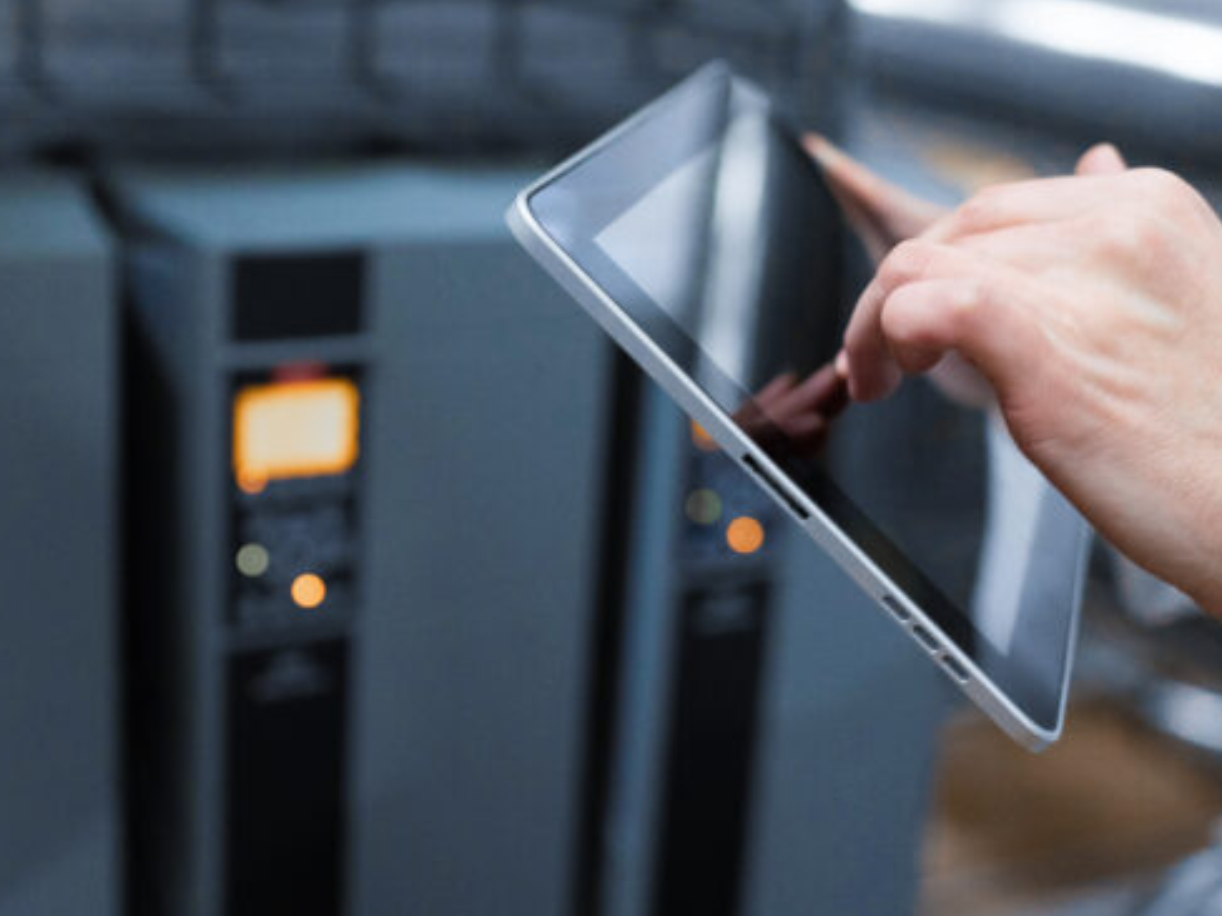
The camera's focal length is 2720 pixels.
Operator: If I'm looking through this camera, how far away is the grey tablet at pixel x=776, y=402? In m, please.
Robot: It's roughly 0.799 metres from the lens.
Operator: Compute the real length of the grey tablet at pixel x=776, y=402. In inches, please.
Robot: It's 8.9 inches long.
